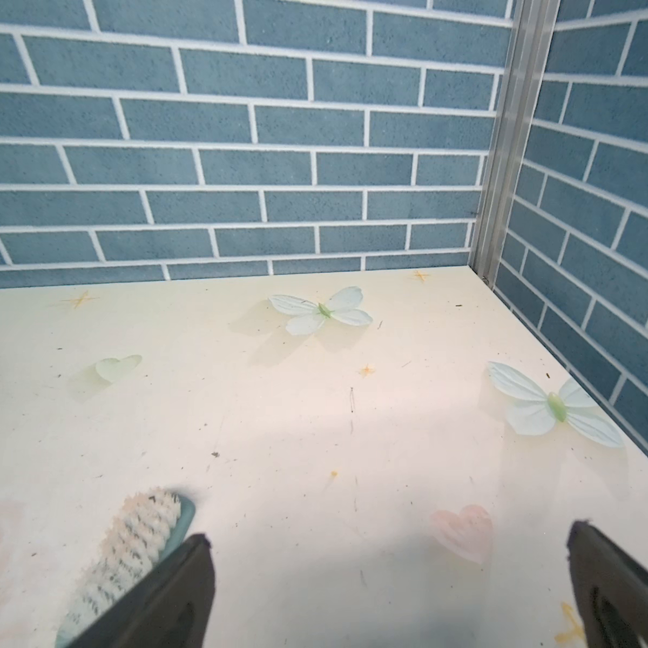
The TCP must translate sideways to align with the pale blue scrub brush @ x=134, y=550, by 0.132 meters to the left.
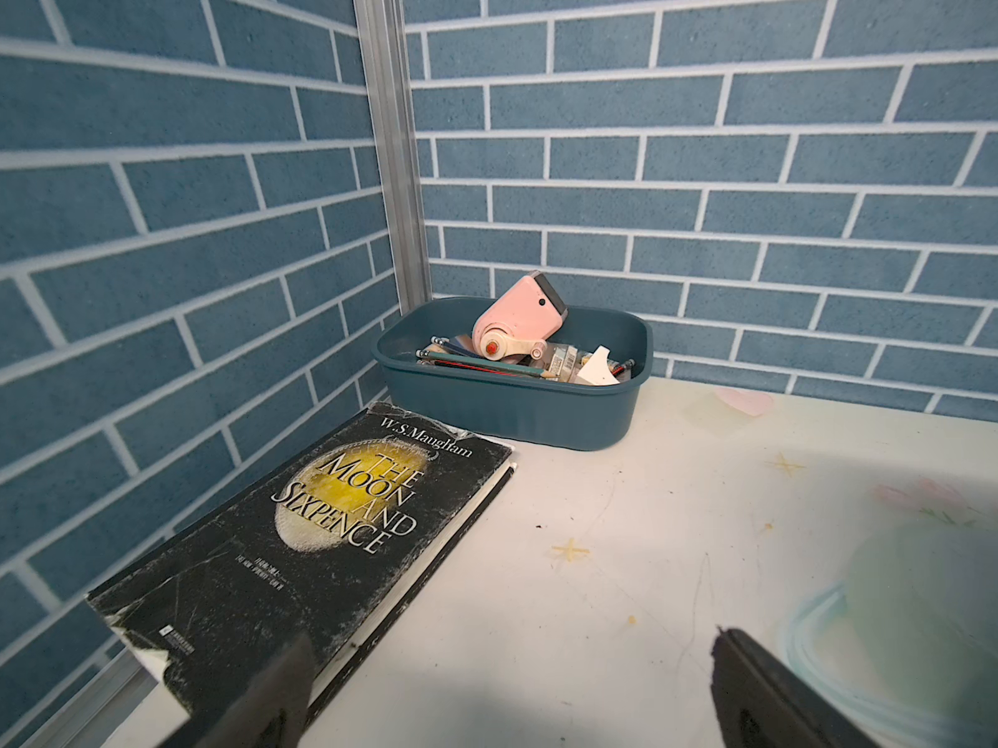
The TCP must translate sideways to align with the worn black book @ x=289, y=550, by 0.132 meters to the left.
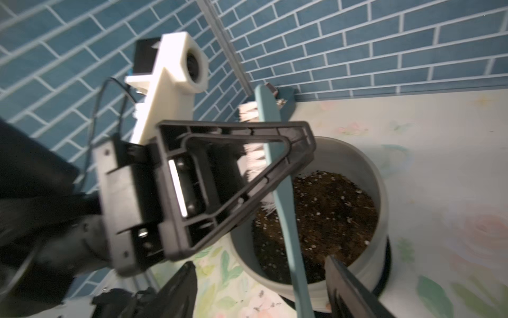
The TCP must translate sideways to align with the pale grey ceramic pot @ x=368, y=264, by 0.104 meters to the right.
